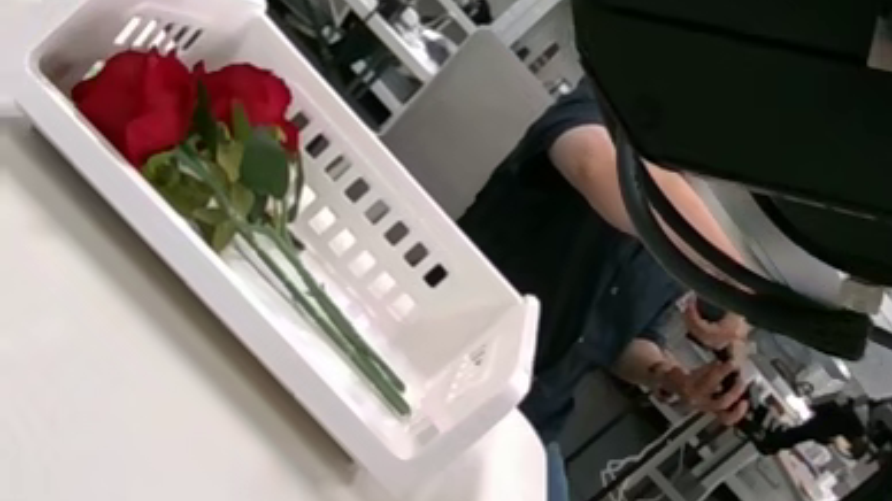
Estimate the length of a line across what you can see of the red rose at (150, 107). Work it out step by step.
Actual size ≈ 6.4 cm
Opposite edges: (107, 60), (180, 140)
Size in pixels = sqrt((180 - 107)^2 + (140 - 60)^2) = 108 px
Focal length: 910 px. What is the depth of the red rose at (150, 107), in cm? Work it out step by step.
Depth = focal length * actual size / size in pixels = 910 * 6.4 / 108 = 53.9 cm
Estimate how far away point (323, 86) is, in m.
0.766
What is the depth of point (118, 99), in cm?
54.2
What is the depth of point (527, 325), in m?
0.701
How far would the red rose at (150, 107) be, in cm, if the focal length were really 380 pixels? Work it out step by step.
Depth = focal length * actual size / size in pixels = 380 * 6.4 / 108 = 22.5 cm
